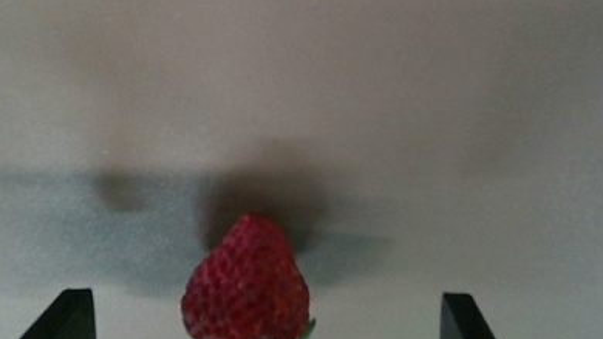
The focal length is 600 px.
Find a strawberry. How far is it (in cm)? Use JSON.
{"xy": [245, 301], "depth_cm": 13.2}
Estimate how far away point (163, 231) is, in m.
0.149
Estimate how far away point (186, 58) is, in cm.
12.0
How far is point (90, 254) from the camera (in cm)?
15.2
